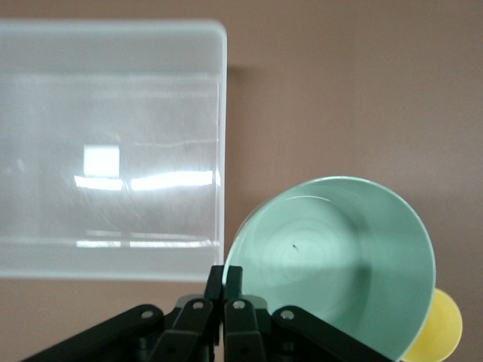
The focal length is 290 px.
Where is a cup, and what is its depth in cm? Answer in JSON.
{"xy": [336, 248], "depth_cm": 20.2}
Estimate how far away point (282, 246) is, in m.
0.201
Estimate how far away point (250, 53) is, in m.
0.368
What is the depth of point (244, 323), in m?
0.102
